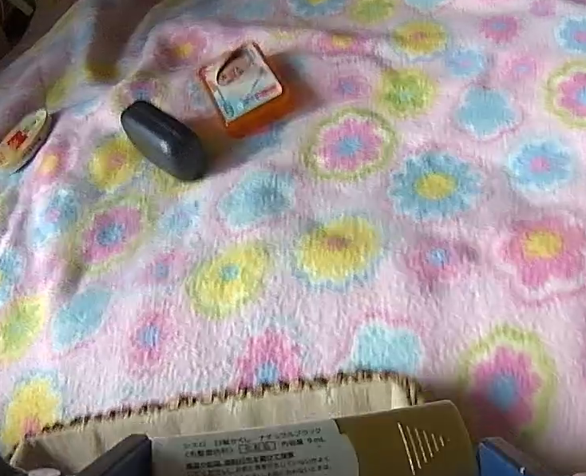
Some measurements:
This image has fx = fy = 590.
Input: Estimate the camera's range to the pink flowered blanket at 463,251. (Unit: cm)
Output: 30.8 centimetres or so.
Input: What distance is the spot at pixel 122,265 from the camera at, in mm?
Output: I'd estimate 396 millimetres.
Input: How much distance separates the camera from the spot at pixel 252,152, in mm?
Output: Roughly 453 millimetres from the viewpoint.
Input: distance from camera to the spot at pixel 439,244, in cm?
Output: 31.7 centimetres, roughly.
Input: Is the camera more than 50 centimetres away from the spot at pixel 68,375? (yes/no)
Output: No
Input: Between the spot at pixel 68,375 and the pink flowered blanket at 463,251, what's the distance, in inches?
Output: 9.2 inches or so.
